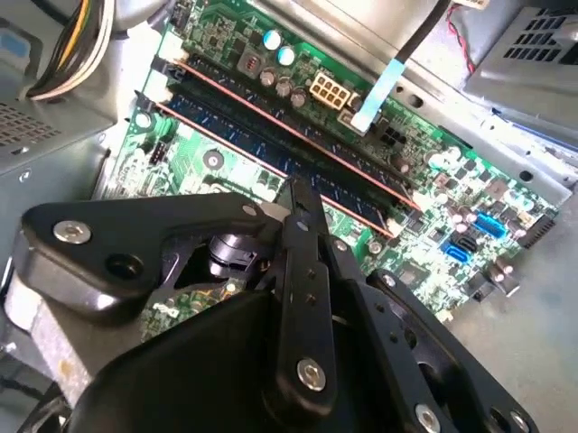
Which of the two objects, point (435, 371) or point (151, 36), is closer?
point (435, 371)

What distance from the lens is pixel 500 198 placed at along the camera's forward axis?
20.9 centimetres

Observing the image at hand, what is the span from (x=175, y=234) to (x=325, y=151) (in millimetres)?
99

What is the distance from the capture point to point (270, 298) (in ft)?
0.285

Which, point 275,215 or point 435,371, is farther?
point 275,215

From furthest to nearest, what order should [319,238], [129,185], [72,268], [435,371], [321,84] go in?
[129,185], [321,84], [319,238], [435,371], [72,268]

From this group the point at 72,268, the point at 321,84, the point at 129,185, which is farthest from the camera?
the point at 129,185

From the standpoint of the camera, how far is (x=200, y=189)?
0.704 ft

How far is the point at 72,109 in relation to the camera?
0.192 meters

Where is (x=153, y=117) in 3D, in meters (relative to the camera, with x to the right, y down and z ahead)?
(-0.075, -0.055, 0.197)

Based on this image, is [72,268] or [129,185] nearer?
[72,268]

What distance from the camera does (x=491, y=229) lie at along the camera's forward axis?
216mm

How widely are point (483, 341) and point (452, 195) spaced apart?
0.094m

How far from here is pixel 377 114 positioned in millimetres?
188

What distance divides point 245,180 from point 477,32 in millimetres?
148

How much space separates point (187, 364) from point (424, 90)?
0.190 m

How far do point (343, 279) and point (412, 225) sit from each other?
13.3cm

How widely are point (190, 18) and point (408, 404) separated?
185 mm

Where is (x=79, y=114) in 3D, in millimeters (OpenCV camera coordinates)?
(-113, -55, 192)

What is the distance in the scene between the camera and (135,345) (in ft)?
0.209

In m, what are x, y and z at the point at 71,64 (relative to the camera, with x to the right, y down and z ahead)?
(-0.110, -0.077, 0.180)

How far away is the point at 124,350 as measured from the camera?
0.203ft

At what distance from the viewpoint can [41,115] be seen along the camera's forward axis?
0.173m
